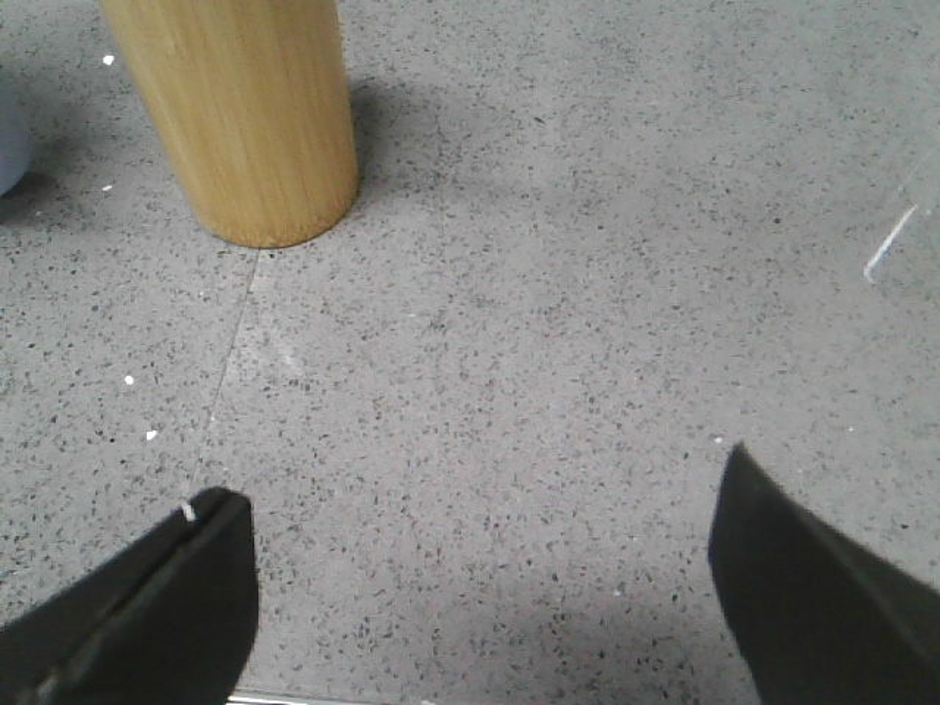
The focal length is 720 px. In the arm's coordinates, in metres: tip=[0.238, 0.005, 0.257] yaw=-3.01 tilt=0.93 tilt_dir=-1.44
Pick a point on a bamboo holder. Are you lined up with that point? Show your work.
Bamboo holder: pixel (240, 80)
Where the gripper would land, going straight down: (486, 672)
Error right in the picture ≈ -0.079 m
Error up in the picture ≈ 0.173 m
Picture right, in the arm's axes = (cos(yaw), sin(yaw)) = (cos(-3.01), sin(-3.01)) = (-0.991, -0.131)
Picture up, in the arm's axes = (-sin(yaw), cos(yaw)) = (0.131, -0.991)
Move = error right * picture right + error up * picture up = -0.079 * (-0.991, -0.131) + 0.173 * (0.131, -0.991) = (0.101, -0.161) m
New position = tip + move = (0.238, 0.005) + (0.101, -0.161) = (0.339, -0.156) m
Distance to move = sqrt(0.101^2 + (-0.161)^2) = 0.190 m
Lined up (within 0.02 m)? 0.190 >= 0.02, so no
